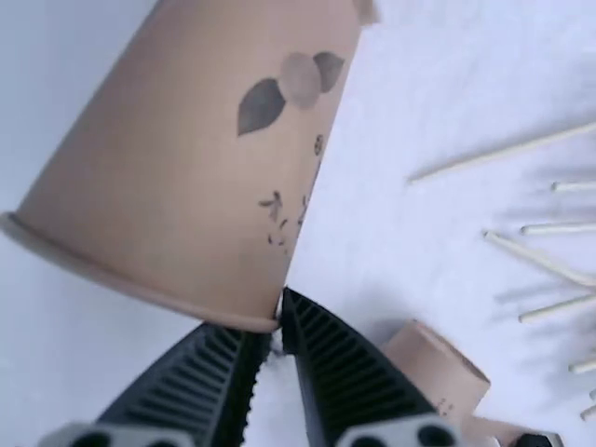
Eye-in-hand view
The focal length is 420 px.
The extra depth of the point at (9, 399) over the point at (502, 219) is 0.074 meters.
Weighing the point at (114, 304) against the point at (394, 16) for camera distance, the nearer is the point at (394, 16).
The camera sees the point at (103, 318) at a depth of 0.287 meters.
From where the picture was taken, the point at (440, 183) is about 0.238 meters away.
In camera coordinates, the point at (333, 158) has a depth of 0.244 meters.
